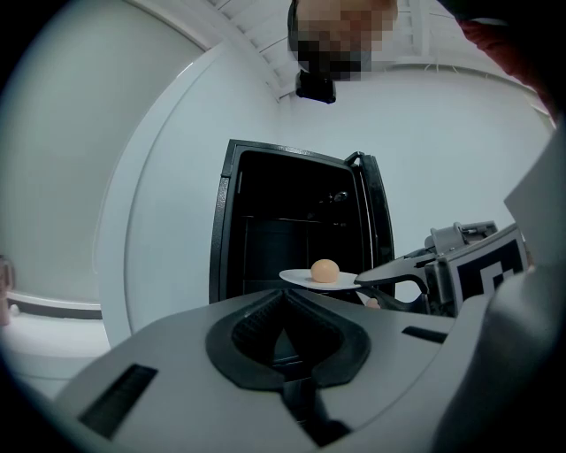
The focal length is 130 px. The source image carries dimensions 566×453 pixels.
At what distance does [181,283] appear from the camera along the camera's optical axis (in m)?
0.45

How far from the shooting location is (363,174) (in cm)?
32.8

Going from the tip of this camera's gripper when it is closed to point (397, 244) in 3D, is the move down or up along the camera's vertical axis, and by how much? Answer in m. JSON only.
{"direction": "down", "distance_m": 0.069}

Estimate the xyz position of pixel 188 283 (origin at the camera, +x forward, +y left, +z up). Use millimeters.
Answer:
(470, 404, -250)

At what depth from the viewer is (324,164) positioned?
35.3 centimetres

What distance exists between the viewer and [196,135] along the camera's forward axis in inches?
20.36

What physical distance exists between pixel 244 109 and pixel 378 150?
1.03 metres

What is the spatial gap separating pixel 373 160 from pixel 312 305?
16.37 inches

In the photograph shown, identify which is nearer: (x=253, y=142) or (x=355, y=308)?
(x=355, y=308)

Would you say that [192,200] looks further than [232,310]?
Yes

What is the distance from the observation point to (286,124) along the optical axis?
1198 mm

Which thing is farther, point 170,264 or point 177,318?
point 170,264

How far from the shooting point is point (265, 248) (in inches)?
22.97

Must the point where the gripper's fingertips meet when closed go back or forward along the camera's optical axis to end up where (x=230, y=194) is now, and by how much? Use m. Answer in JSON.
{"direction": "forward", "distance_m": 0.166}

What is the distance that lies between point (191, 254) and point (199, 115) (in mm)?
697

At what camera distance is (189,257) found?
49.6 cm

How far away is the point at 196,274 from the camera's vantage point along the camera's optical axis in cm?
50.7

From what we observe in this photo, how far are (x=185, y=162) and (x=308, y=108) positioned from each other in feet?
4.87

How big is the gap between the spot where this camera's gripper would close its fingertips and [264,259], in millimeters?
482

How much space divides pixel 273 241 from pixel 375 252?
1.356ft

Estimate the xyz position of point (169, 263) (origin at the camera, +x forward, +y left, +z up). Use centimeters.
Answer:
(42.1, 45.2, -15.2)

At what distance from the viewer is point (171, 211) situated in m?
0.45

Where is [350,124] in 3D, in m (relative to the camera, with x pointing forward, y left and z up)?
(0.964, -0.600, 0.908)

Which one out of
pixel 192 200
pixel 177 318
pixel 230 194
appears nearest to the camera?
pixel 177 318

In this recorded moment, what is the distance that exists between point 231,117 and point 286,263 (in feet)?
3.00

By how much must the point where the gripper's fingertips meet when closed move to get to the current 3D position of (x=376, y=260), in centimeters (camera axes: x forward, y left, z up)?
(16.2, -20.9, -3.1)

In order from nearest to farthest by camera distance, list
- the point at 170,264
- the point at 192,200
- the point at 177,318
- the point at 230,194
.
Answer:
the point at 177,318, the point at 230,194, the point at 170,264, the point at 192,200
